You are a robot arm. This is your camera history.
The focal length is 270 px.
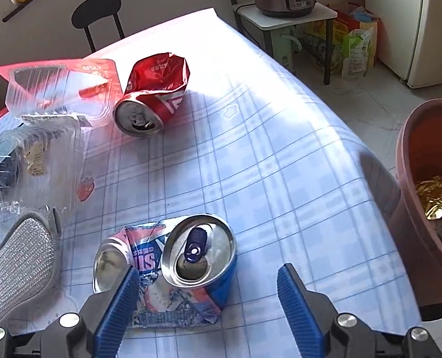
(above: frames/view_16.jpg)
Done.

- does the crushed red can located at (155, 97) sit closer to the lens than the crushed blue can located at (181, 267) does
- No
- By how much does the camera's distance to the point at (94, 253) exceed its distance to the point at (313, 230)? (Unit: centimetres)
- Estimated 5.8 centimetres.
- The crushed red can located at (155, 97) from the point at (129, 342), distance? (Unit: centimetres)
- Roughly 21.4 centimetres.
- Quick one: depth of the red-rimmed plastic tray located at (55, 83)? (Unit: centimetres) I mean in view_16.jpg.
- Close to 23.2 centimetres.
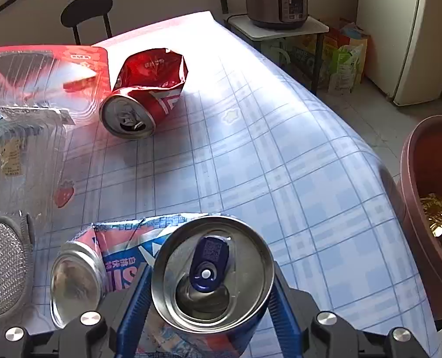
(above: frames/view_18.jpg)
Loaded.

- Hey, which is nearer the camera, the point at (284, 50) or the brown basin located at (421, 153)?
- Going with the brown basin located at (421, 153).
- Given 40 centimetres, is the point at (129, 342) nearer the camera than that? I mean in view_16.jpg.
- Yes
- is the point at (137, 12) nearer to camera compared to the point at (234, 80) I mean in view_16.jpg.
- No
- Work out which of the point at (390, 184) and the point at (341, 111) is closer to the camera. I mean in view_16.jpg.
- The point at (390, 184) sits closer.
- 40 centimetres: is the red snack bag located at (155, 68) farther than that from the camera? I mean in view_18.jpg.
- No
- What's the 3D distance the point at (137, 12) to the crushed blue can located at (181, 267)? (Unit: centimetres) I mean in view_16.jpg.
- I'd say 132.3 centimetres.
